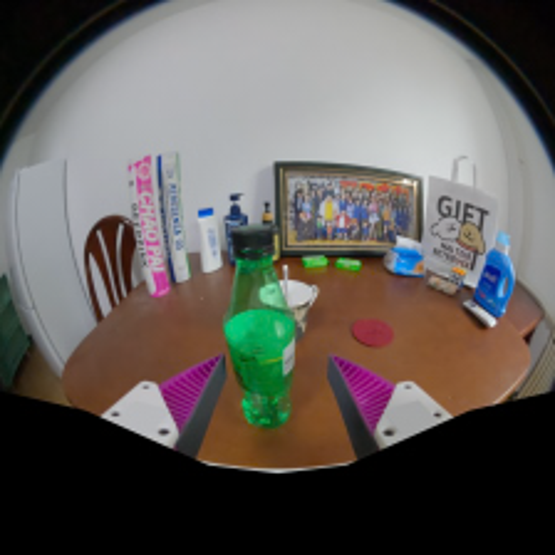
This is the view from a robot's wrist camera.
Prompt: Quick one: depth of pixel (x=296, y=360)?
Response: 13.8 inches.

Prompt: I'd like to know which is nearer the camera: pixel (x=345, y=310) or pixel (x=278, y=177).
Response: Pixel (x=345, y=310).

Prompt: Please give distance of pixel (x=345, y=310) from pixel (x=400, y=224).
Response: 20.7 inches.

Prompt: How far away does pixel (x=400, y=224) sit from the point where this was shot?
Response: 29.8 inches.

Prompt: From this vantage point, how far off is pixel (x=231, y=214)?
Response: 26.2 inches.

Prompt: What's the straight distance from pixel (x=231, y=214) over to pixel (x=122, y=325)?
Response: 18.4 inches.

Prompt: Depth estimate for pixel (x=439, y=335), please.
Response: 14.2 inches.

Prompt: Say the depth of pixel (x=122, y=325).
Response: 16.4 inches.

